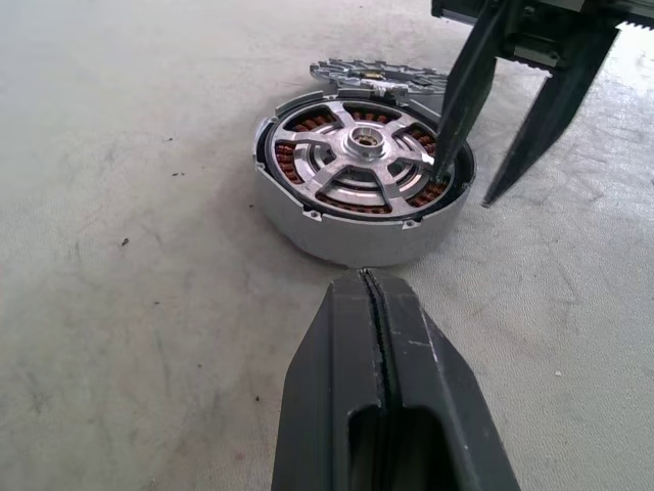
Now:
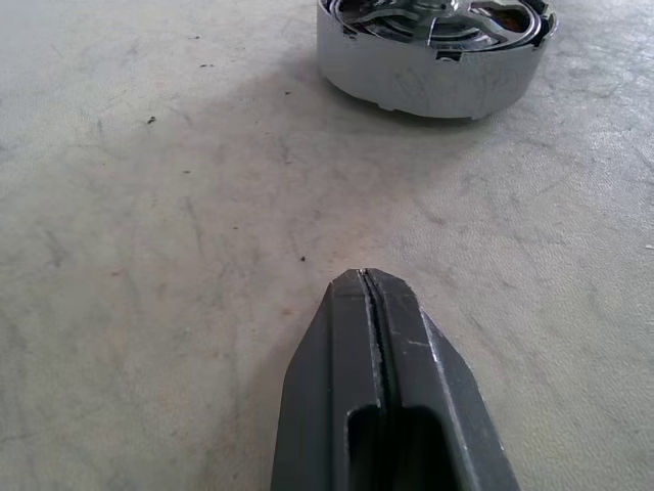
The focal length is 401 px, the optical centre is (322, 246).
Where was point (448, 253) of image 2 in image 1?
hidden
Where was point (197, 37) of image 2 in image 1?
[171, 139]
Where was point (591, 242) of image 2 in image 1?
[509, 371]
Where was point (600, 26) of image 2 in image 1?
hidden
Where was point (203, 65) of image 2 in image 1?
[175, 174]
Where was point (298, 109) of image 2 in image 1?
[260, 226]
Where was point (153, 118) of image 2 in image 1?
[127, 239]
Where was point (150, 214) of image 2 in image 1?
[123, 351]
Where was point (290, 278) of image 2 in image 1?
[244, 419]
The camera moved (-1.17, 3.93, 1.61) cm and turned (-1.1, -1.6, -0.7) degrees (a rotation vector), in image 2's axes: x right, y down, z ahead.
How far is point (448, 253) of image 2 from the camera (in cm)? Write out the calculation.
Match in image 1: hidden, so can't triangulate
Estimated depth ~ 10.6 cm
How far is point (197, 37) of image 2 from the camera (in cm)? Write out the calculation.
Match in image 1: (171, 139)
Lens distortion: small
Without the rotation = (171, 139) rotated by (1.1, 1.6, 0.7) degrees = (184, 130)
Parallax in y = 130 - 37 = 93 px
Pixels from centre = 130 - 246 = -116 px
Depth = (focal length * move down - pixels from centre * move ahead) / parallax = (401 * 3.93 - (-116) * 1.61) / 93 = (1575.93 - (-186.76)) / 93 = 1762.69 / 93 = 19.0 cm
